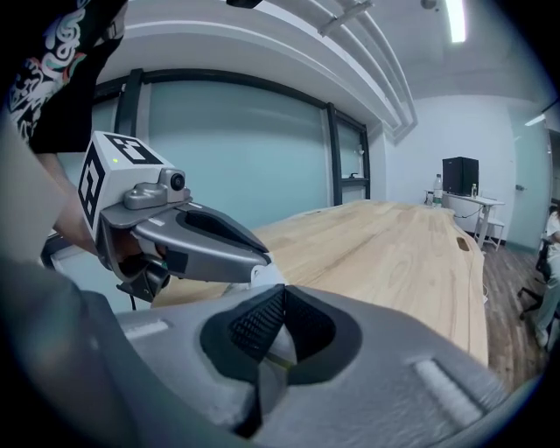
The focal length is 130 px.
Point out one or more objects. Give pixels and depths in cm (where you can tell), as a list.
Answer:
- wipe [264, 274]: 10.6 cm
- long wooden table [394, 254]: 26.0 cm
- glass wall [236, 149]

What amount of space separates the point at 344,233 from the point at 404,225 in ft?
0.90

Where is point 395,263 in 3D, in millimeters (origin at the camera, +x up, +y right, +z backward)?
(-92, 242, -227)

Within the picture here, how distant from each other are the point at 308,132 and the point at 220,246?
4.618 ft

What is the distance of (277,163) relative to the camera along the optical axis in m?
1.03

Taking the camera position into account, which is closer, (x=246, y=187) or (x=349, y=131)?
(x=246, y=187)

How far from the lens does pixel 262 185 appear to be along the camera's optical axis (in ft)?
3.27

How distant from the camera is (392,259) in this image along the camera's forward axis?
24.3cm

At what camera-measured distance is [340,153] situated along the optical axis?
1.48m

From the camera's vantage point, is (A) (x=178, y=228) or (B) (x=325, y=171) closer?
(A) (x=178, y=228)

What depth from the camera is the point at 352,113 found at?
4.245 feet

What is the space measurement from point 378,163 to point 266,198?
183.5 cm

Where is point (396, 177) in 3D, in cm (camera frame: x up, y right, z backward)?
(91.5, 238.0, -217.5)

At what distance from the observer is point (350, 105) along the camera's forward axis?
43.92 inches

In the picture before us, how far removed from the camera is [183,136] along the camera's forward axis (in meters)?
0.62

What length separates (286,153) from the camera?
41.55 inches

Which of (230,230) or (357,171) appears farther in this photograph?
(357,171)

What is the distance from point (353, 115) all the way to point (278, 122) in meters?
1.20
